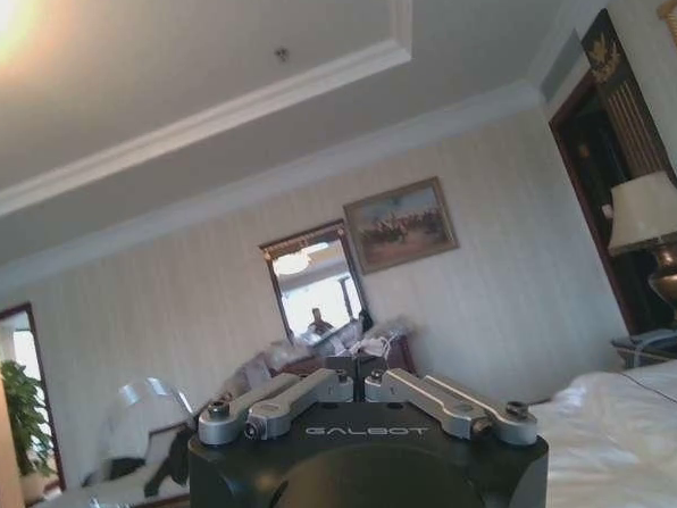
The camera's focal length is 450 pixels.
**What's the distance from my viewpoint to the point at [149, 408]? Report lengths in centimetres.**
The point at [149, 408] sits about 374.7 centimetres away.

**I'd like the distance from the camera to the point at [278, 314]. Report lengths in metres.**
Approximately 3.729 metres.

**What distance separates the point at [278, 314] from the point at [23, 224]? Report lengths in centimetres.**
About 211.0 centimetres.

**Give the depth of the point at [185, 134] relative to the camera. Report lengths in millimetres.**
Roughly 2939 millimetres.

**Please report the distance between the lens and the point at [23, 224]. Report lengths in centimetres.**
Somewhere near 338.0 centimetres.

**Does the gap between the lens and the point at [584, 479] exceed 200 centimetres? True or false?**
False

